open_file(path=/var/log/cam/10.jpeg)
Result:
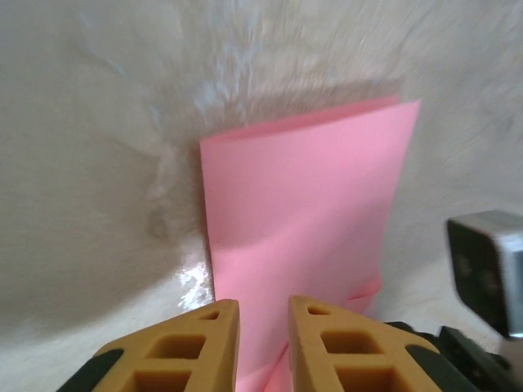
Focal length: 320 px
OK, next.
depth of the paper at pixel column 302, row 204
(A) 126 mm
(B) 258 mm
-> (A)
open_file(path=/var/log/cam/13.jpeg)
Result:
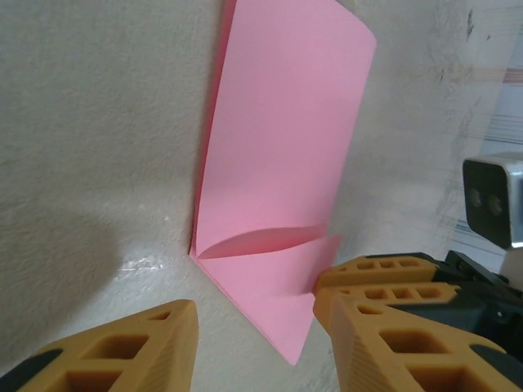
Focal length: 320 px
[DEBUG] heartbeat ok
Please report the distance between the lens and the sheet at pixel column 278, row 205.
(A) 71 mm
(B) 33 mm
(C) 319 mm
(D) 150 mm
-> (D)
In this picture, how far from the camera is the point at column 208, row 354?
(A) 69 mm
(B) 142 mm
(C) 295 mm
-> (B)
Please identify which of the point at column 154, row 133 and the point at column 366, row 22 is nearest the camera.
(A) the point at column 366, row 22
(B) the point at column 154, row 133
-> (B)
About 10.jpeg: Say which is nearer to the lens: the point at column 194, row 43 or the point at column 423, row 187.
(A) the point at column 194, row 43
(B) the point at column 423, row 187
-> (A)
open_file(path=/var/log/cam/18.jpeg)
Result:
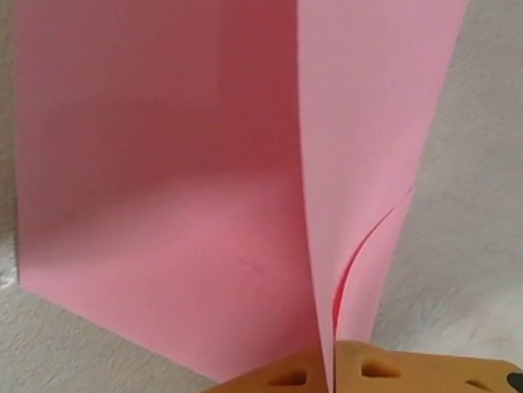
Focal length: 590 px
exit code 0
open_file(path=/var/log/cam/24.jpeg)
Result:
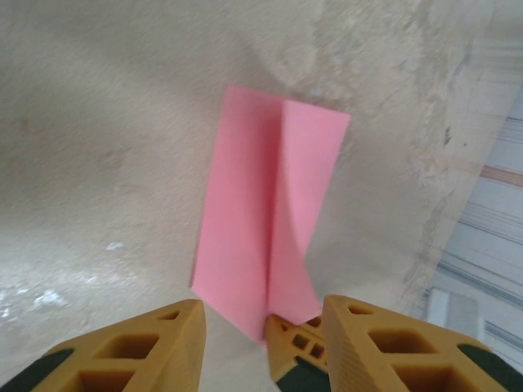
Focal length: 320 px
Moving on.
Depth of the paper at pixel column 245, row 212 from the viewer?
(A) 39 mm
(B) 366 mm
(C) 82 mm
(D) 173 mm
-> (D)
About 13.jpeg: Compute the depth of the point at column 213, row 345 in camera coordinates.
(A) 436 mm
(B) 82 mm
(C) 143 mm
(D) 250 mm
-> (C)
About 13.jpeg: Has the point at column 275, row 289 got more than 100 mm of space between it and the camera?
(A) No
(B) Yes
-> (B)
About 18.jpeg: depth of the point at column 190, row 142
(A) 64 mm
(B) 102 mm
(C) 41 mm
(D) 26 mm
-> (B)
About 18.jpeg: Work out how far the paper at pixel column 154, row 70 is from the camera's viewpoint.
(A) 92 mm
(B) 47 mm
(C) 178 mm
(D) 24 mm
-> (A)
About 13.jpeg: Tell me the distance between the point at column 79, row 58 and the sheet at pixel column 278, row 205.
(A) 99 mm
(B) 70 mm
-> (A)
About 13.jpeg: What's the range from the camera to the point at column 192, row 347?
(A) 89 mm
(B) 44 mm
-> (A)
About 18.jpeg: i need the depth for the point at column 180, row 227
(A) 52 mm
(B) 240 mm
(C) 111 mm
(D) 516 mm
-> (C)
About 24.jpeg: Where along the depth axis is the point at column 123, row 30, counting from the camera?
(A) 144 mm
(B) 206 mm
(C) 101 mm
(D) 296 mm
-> (C)
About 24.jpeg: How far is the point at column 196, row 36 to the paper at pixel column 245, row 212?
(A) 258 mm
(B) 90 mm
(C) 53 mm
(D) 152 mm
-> (B)
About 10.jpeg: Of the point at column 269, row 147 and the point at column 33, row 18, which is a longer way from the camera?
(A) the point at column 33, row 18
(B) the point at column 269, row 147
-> (B)
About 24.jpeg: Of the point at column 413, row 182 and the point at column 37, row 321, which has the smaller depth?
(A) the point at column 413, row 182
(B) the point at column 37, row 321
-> (B)
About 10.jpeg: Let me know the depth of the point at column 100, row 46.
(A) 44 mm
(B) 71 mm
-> (B)
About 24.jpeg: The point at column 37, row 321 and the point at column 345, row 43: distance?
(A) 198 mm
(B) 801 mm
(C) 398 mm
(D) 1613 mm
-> (A)
